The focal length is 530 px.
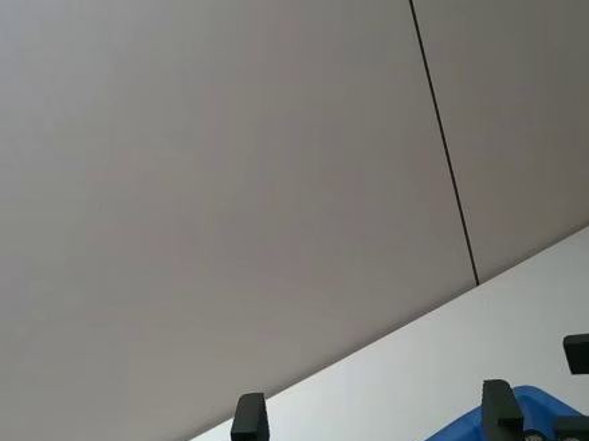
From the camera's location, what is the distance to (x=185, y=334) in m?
0.48

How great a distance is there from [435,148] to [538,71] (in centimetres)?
16.3

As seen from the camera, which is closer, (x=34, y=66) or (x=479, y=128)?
(x=34, y=66)

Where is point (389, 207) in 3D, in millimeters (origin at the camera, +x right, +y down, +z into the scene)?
(101, -14, 555)

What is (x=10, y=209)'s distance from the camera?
1.407 ft

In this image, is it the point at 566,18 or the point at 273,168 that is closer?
the point at 273,168

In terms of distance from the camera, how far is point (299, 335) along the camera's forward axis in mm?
531

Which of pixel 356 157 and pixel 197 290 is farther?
pixel 356 157

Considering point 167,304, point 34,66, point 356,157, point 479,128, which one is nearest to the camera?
point 34,66

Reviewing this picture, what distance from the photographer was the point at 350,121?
52.8 cm

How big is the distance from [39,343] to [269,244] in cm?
20.6

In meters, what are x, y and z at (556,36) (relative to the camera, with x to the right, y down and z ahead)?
(0.305, -0.215, 0.590)

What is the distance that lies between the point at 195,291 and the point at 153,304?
3.7 centimetres

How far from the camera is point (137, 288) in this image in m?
0.46

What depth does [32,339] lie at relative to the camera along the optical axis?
0.44m

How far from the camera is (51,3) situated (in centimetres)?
42.9

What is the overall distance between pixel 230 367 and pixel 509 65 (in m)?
0.44

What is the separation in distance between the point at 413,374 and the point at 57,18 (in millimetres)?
430

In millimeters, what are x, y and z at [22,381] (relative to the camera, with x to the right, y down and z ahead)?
(-215, 128, 438)

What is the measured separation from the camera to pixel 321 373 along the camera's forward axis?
53.3 cm

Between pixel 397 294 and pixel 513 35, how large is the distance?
12.54 inches

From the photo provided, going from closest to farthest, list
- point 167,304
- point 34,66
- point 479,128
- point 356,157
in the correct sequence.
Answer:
point 34,66
point 167,304
point 356,157
point 479,128

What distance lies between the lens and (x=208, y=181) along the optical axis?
48.3cm
